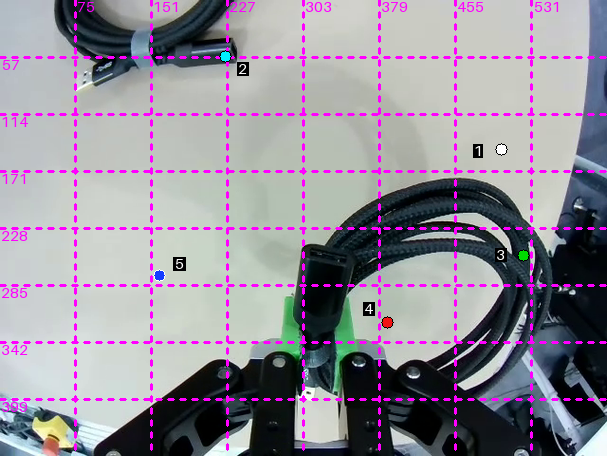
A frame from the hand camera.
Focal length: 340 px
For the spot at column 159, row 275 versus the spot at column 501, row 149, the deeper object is the spot at column 159, row 275.
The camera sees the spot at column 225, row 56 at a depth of 153 millimeters.
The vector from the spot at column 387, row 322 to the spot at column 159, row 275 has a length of 167 millimeters.
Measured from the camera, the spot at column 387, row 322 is 246 millimeters away.
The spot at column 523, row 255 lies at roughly 136 millimeters from the camera.
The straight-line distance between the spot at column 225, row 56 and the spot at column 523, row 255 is 172 millimeters.
